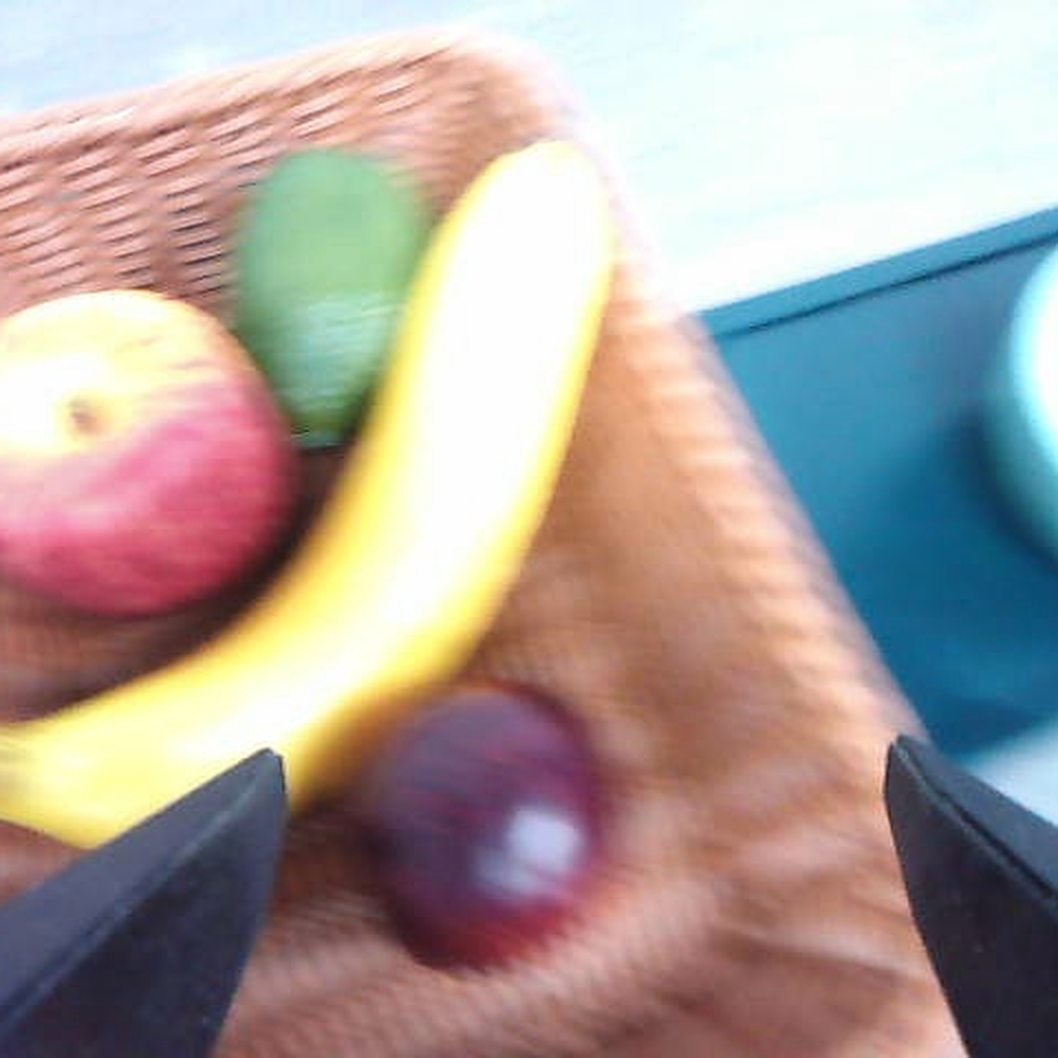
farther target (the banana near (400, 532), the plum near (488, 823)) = the banana
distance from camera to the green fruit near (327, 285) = 24.8 cm
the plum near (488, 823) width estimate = 4.6 cm
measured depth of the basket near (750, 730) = 23.4 cm
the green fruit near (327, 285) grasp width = 4.3 cm
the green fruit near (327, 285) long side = 6.8 cm
